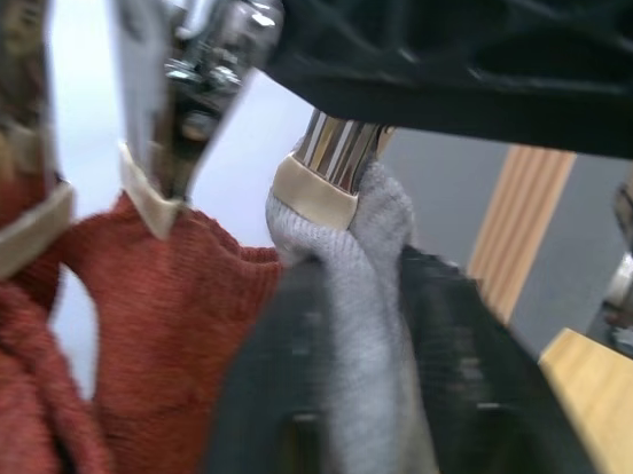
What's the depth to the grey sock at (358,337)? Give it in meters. About 0.087 meters from the camera.
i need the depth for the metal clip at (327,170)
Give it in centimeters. I'd say 8.8 centimeters.
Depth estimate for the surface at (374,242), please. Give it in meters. That's 0.092 meters.
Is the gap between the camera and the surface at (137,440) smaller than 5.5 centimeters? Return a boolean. False
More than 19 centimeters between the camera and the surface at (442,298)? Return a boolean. False
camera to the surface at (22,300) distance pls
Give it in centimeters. 8.9 centimeters.
